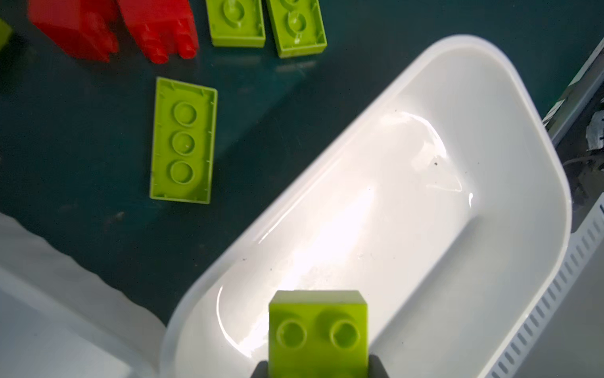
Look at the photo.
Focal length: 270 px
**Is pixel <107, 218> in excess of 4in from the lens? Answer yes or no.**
Yes.

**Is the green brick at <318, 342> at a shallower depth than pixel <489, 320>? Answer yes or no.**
Yes.

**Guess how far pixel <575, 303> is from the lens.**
Approx. 259mm.

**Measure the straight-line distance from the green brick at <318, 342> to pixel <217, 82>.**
Approx. 154mm.

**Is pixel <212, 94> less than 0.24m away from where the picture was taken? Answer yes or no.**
Yes.

